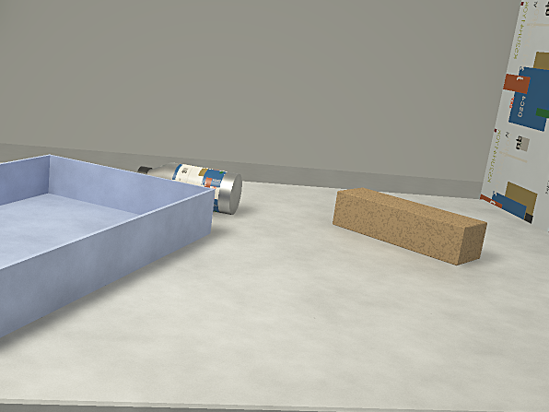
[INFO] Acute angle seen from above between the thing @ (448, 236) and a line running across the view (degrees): 42
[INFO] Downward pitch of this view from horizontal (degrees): 13
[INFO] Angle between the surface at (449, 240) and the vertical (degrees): 0
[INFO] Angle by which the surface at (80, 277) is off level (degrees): 90
